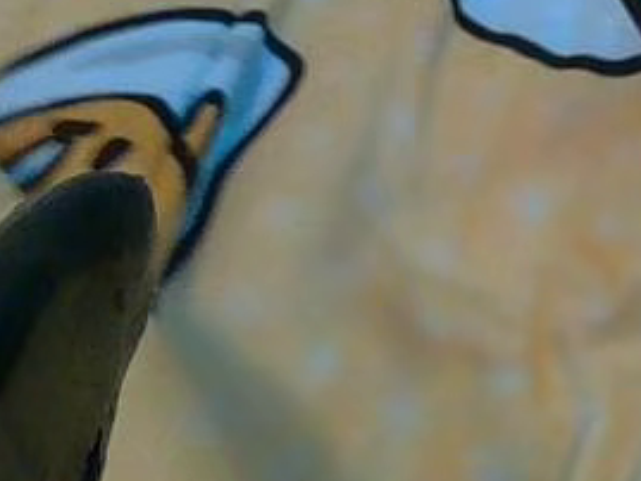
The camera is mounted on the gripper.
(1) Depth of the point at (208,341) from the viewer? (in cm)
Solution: 24.4 centimeters
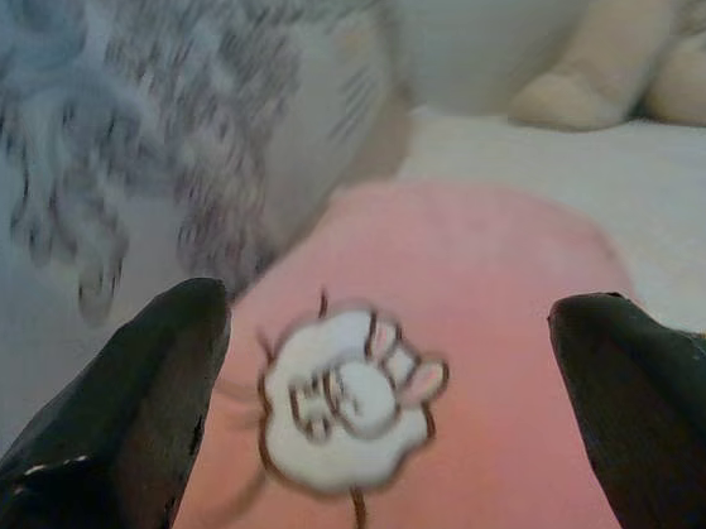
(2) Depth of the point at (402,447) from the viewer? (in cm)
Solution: 19.4 centimeters
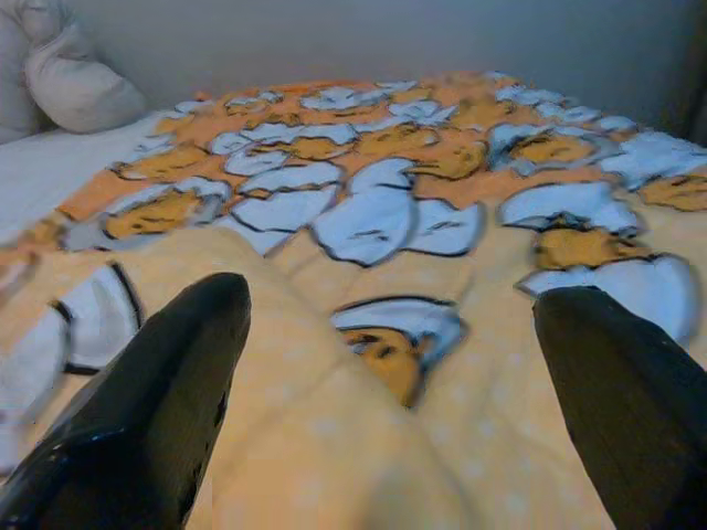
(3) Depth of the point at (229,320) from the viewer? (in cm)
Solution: 9.0 centimeters
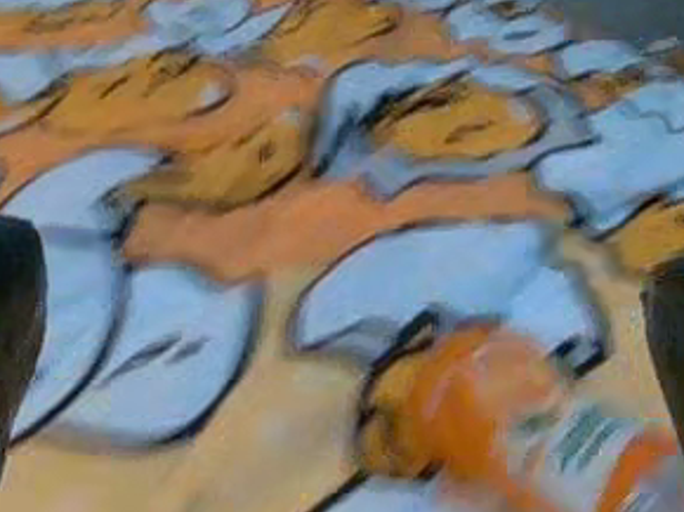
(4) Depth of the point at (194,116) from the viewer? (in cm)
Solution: 63.3 centimeters
